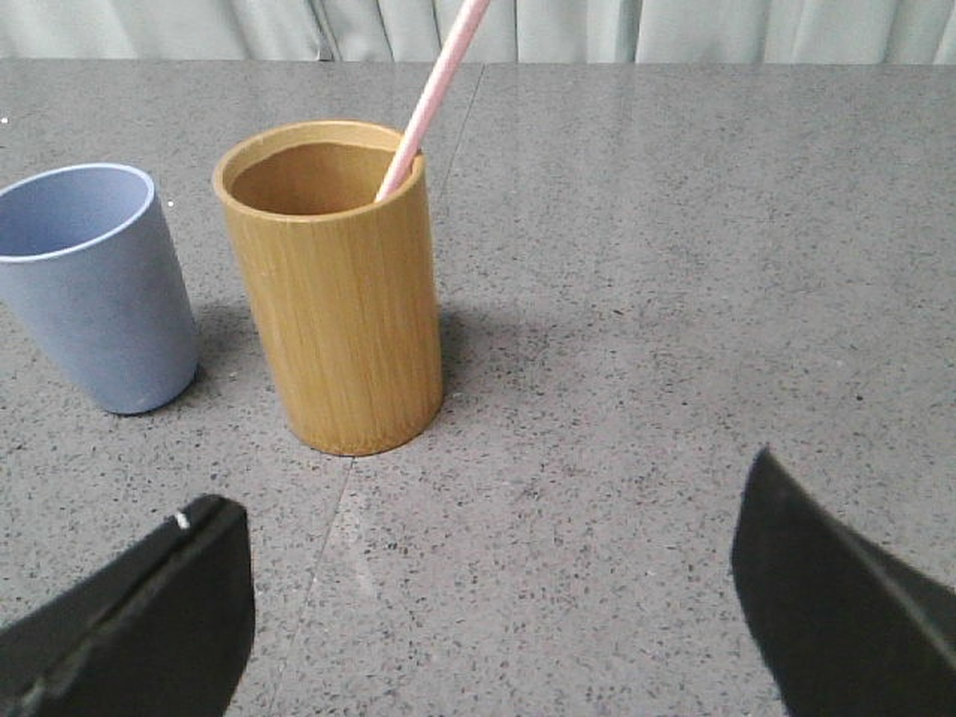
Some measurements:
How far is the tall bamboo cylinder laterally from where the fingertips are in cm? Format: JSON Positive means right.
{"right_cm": -6}
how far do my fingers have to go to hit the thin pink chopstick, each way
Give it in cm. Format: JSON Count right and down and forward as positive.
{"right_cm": -2, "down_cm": -6, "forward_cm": 20}
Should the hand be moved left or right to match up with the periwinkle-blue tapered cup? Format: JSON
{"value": "left"}
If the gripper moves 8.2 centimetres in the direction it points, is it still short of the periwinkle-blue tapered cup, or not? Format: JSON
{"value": true}
